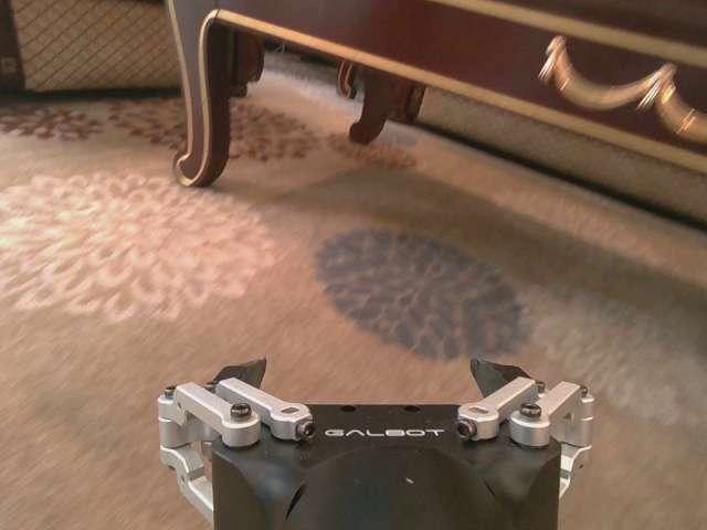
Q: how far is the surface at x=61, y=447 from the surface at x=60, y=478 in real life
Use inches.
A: 1.1 inches
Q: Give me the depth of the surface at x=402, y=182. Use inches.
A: 44.7 inches
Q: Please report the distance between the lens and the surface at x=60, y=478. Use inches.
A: 13.6 inches
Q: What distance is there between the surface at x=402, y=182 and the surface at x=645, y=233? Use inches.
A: 29.4 inches
